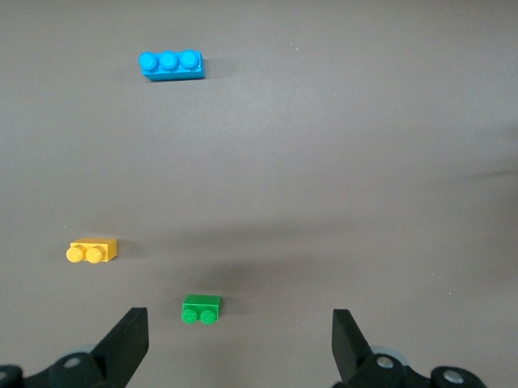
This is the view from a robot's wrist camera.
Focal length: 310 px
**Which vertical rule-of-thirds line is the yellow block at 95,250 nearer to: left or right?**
left

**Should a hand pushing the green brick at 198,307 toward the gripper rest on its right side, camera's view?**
no

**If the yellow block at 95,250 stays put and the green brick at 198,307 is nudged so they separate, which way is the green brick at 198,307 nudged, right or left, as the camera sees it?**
right

